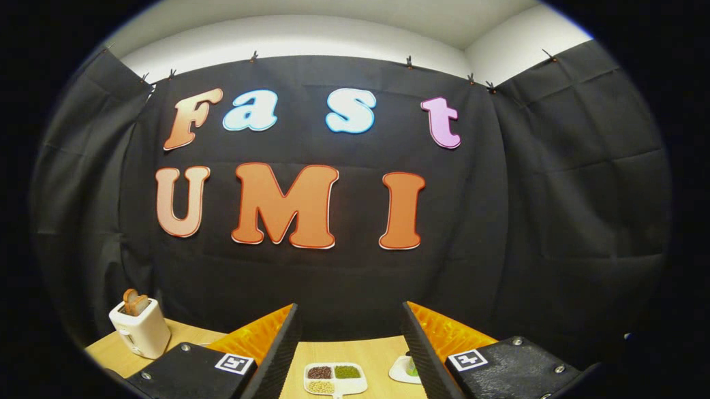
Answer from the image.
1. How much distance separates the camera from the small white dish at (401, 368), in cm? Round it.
40
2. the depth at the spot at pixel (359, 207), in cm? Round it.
73
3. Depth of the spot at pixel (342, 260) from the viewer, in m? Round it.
0.70
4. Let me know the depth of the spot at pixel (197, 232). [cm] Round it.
64
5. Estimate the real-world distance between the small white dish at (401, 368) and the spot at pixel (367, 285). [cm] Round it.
35
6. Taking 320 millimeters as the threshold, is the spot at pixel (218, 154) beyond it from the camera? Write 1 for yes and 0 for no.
1
